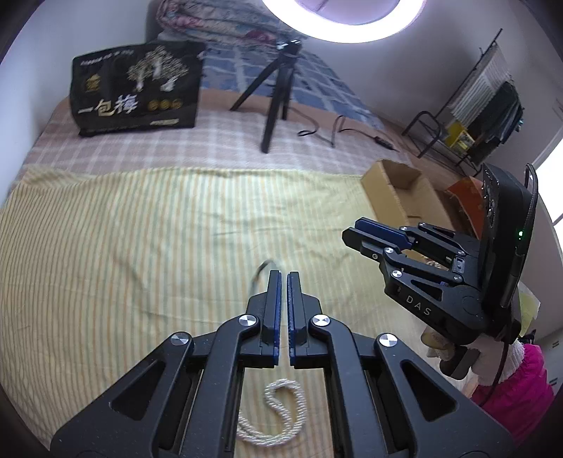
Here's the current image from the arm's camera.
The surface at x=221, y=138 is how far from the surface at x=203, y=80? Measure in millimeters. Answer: 271 mm
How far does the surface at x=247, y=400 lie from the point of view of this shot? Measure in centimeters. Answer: 16.0 cm
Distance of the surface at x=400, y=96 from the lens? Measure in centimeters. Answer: 158.9 cm
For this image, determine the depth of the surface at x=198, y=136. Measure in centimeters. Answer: 32.1 cm
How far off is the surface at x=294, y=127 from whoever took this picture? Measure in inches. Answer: 17.0 in
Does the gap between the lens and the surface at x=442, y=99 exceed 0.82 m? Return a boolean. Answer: True
